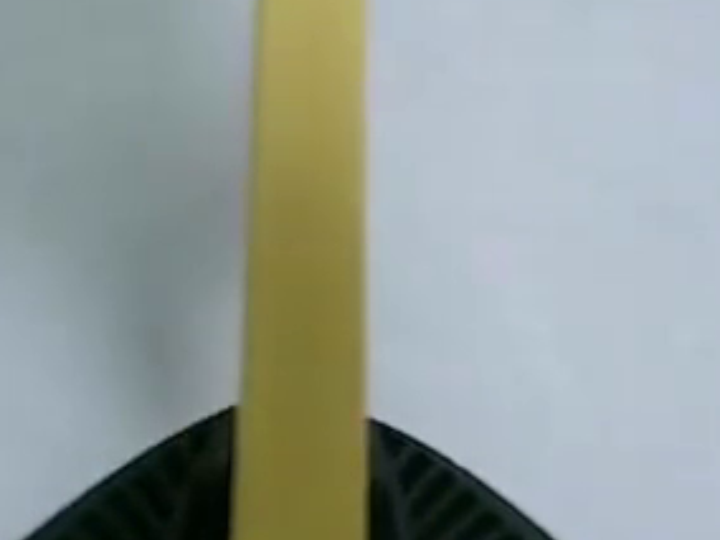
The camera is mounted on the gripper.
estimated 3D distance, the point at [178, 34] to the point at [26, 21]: 2 cm.
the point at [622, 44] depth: 15 cm.
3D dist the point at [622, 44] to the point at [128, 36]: 6 cm.
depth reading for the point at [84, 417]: 17 cm.
